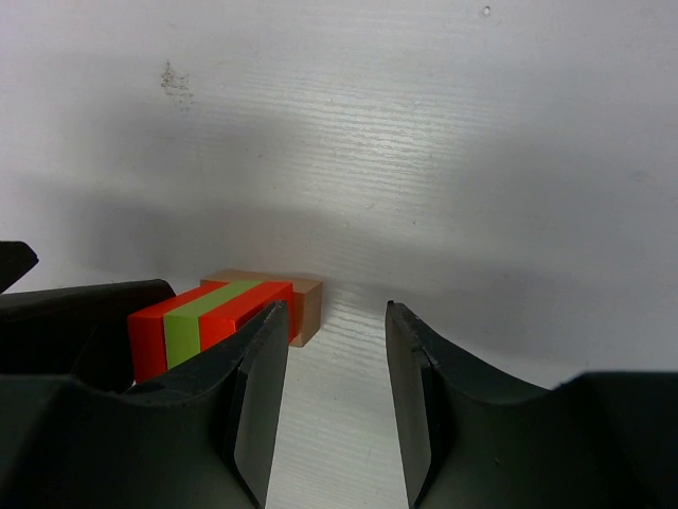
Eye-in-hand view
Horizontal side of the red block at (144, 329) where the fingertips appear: right
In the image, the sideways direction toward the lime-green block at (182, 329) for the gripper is left.
